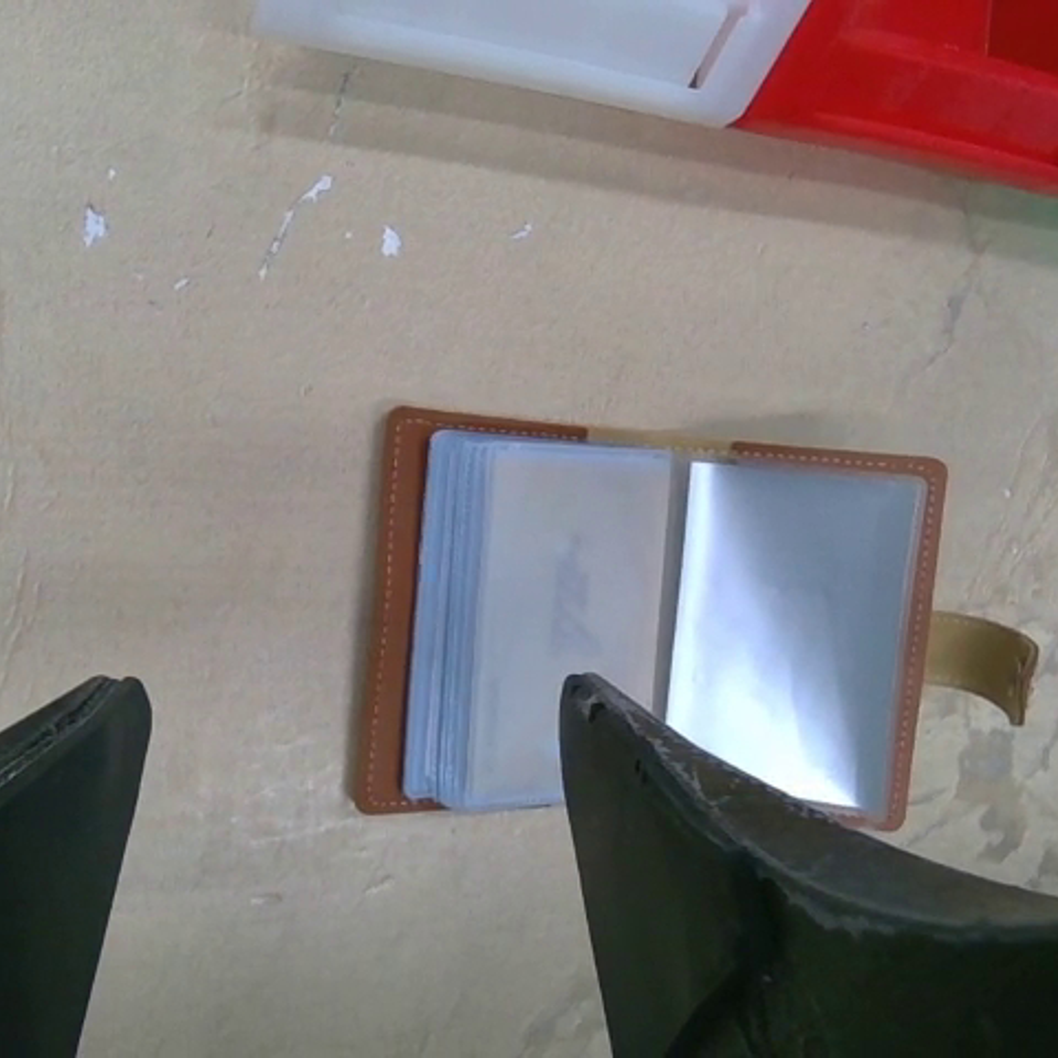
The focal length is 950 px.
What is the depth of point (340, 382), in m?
0.24
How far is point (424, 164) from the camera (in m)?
0.24
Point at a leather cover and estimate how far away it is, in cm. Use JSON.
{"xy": [413, 424], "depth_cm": 24.0}
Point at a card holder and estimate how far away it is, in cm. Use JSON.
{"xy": [757, 589], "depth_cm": 25.2}
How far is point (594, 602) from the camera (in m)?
0.25
